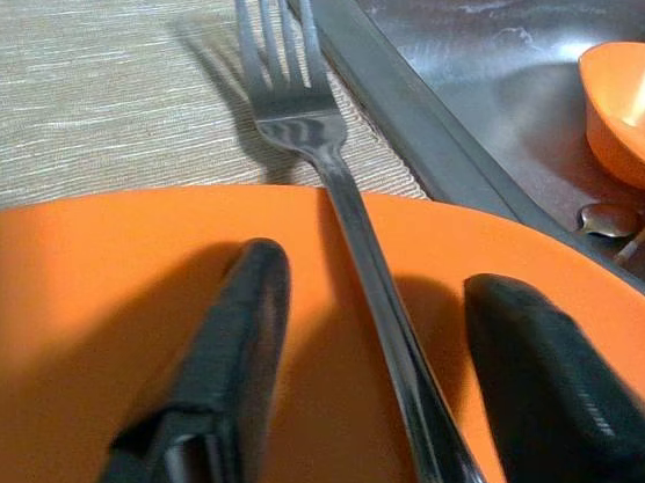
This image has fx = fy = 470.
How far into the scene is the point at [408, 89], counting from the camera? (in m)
0.179 metres
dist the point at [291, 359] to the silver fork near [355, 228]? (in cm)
3.6 centimetres
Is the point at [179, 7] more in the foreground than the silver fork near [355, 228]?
No
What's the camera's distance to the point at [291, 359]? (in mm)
100 millimetres
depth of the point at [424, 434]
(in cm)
8.5 centimetres
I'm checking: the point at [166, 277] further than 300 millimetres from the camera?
No
